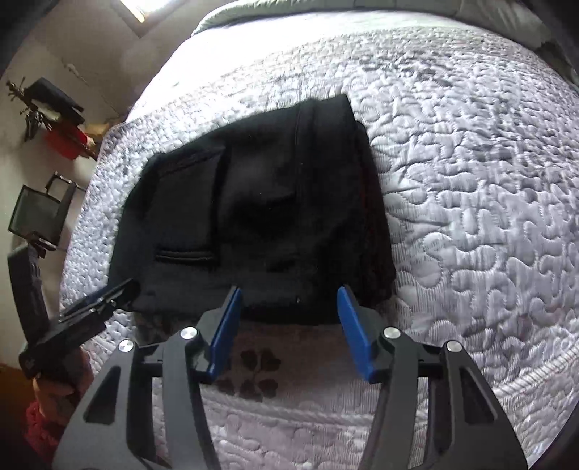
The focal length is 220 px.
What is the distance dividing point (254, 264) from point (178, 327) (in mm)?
142

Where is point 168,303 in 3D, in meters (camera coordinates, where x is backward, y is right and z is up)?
(-0.157, -0.100, -0.054)

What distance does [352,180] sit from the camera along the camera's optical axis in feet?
0.400

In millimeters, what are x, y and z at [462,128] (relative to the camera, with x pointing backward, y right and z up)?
(-157, 177, 113)

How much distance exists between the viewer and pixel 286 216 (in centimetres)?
13.5

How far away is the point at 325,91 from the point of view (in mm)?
246

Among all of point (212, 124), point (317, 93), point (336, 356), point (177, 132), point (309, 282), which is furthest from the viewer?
point (177, 132)

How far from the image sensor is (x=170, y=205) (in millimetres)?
188

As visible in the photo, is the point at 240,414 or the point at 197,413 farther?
the point at 240,414

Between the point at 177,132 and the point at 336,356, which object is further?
the point at 177,132

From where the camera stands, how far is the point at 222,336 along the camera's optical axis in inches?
3.08

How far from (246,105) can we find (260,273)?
0.285m

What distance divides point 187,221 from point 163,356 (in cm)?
13.4

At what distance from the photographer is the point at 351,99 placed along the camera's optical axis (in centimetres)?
22.3

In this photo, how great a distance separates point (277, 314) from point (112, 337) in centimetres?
31.7

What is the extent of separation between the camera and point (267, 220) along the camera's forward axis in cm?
14.1

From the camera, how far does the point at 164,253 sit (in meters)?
0.180

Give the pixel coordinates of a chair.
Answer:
(40, 213)
